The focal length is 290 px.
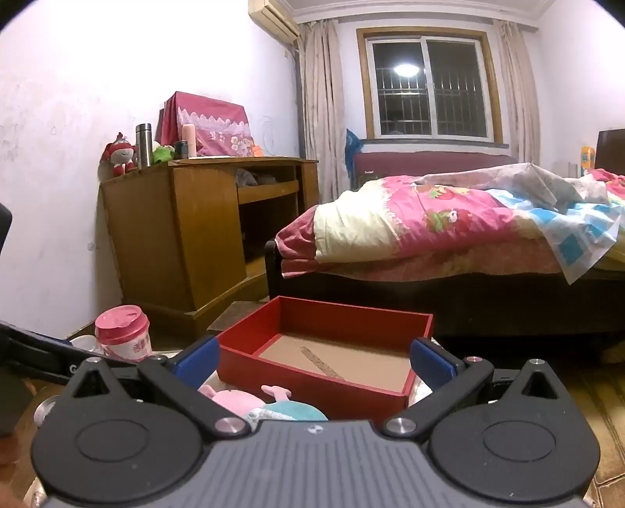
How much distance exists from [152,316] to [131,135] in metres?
0.814

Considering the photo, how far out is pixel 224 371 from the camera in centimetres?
39.5

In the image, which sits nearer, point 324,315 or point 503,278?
point 324,315

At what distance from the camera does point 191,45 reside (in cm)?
123.6

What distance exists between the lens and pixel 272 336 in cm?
52.4

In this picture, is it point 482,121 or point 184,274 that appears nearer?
point 184,274

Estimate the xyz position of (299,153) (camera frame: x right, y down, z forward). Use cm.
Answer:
(-17.3, -126.0, 294.0)

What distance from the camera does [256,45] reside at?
6.263 feet

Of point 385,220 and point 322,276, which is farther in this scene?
point 322,276

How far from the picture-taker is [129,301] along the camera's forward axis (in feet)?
3.432

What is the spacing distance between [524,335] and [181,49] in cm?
201.7

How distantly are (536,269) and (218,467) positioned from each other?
0.702 metres

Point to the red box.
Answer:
(324, 351)

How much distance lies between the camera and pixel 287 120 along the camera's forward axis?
262.5 cm

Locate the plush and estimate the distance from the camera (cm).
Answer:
(250, 402), 27.2 cm

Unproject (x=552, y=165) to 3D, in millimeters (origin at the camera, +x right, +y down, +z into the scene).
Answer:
(2560, -1152, 2206)

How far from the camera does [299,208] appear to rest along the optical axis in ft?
5.732

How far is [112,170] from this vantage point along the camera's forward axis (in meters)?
0.946

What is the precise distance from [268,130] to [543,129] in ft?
9.444
